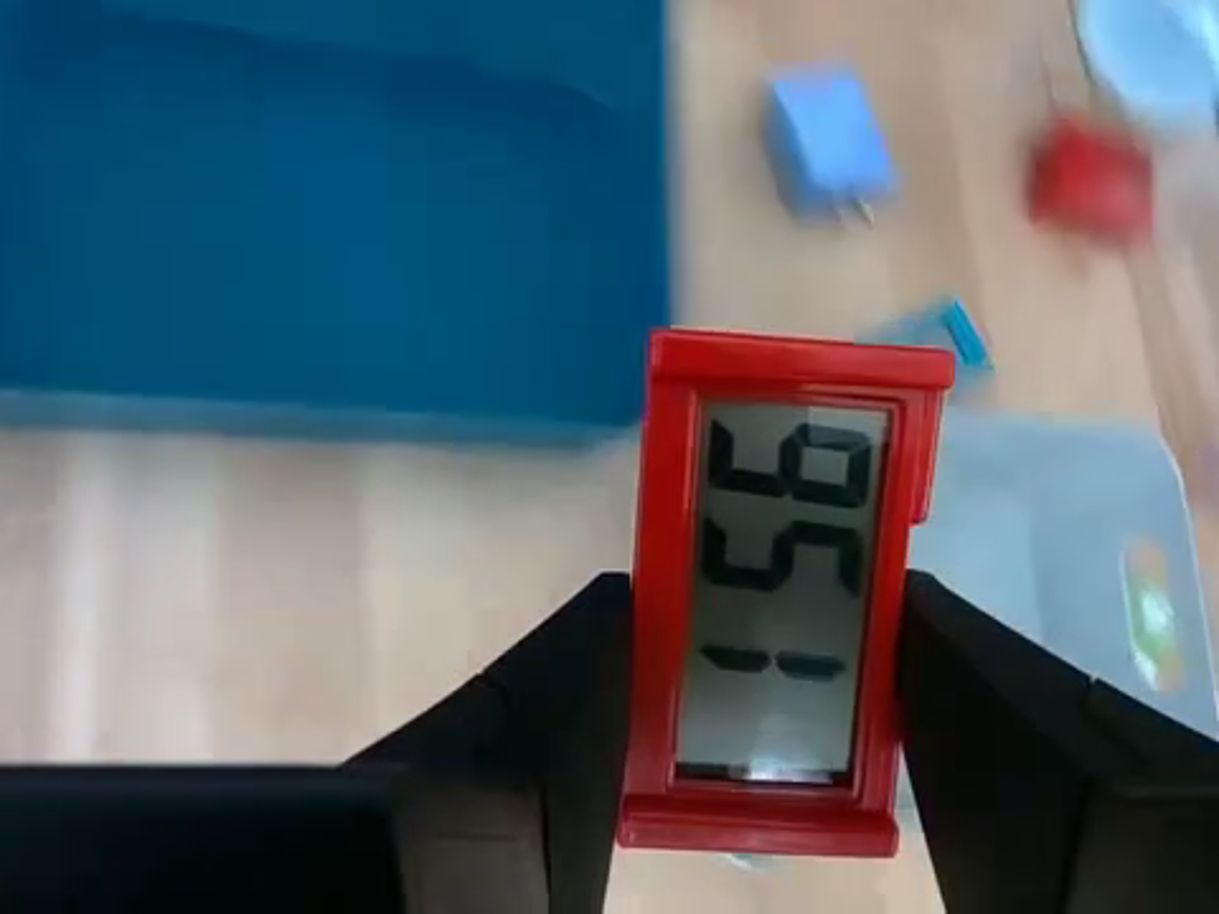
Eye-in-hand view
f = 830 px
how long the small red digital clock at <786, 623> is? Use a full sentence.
The actual length of the small red digital clock at <786, 623> is close to 6.1 centimetres.
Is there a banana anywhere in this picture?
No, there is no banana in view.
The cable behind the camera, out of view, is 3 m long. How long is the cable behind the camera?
3 m
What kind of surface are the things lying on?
A light wooden surface
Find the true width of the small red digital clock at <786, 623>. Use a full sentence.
A gripper closing on the small red digital clock at <786, 623> needs an opening of about 3.2 centimetres.
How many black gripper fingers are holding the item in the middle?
Two black gripper fingers are holding it.
